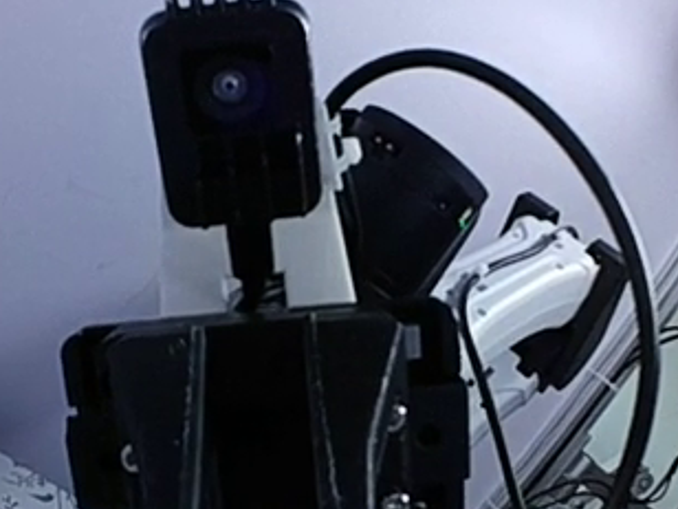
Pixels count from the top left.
**Identify the one closer to the camera: the spot at (641, 109) or the spot at (610, 276).
[a] the spot at (641, 109) [b] the spot at (610, 276)**
b

**How far does the spot at (558, 461) lie from the point of view of this shot?
[a] 16 inches [b] 5 inches [c] 30 inches [d] 9 inches**
c

**The spot at (518, 461): how much farther than the spot at (434, 443)?
[a] 23 inches [b] 14 inches [c] 8 inches**
a

